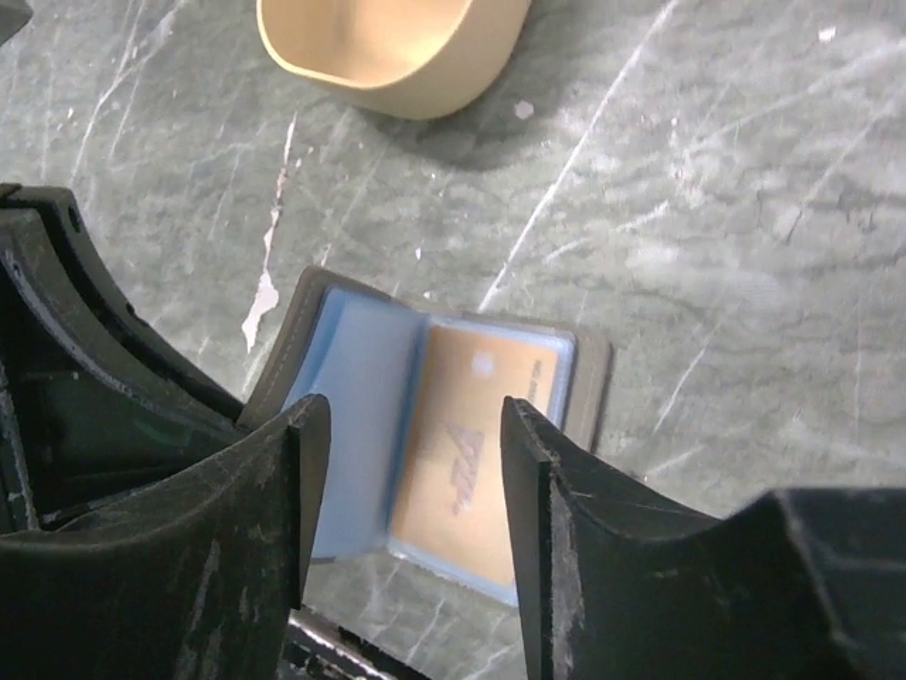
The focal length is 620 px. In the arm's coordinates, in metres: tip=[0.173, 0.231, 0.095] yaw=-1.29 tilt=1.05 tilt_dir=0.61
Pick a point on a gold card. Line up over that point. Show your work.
Gold card: at (482, 369)
Where the gripper would land: (538, 406)
Gap right in the picture ≈ -0.020 m
Gap up in the picture ≈ 0.013 m
Picture right, in the arm's axes = (cos(yaw), sin(yaw)) = (cos(-1.29), sin(-1.29)) = (0.277, -0.961)
Picture up, in the arm's axes = (-sin(yaw), cos(yaw)) = (0.961, 0.277)
Move = gap right · picture right + gap up · picture up = -0.020 · (0.277, -0.961) + 0.013 · (0.961, 0.277) = (0.007, 0.023) m
Target = tip + move = (0.173, 0.231) + (0.007, 0.023) = (0.180, 0.254) m
Length of the move = √(0.007² + 0.023²) = 0.024 m
Lined up already (within 0.02 m)? 0.024 ≥ 0.02, so no
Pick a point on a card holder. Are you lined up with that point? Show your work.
Card holder: at (415, 367)
Where the gripper would land: (538, 406)
Gap right in the picture ≈ -0.047 m
Gap up in the picture ≈ 0.015 m
Picture right, in the arm's axes = (cos(yaw), sin(yaw)) = (cos(-1.29), sin(-1.29)) = (0.277, -0.961)
Picture up, in the arm's axes = (-sin(yaw), cos(yaw)) = (0.961, 0.277)
Move = gap right · picture right + gap up · picture up = -0.047 · (0.277, -0.961) + 0.015 · (0.961, 0.277) = (0.001, 0.049) m
Target = tip + move = (0.173, 0.231) + (0.001, 0.049) = (0.174, 0.280) m
Length of the move = √(0.001² + 0.049²) = 0.049 m
Lined up (within 0.02 m)? 0.049 ≥ 0.02, so no
